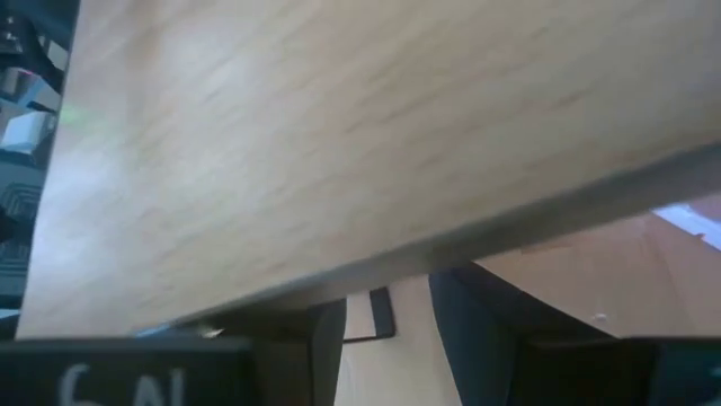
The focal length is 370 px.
From the camera's viewpoint, the closer of the spot at pixel (224,363) and the spot at pixel (415,298) is the spot at pixel (224,363).
The estimated distance from the spot at pixel (379,332) to the spot at pixel (365,314) is 0.5 in.
In this image, the depth of the spot at pixel (605,279) is roughly 5.6 in.
Comparing the spot at pixel (365,314) with the spot at pixel (653,315), the object at greater depth is the spot at pixel (365,314).
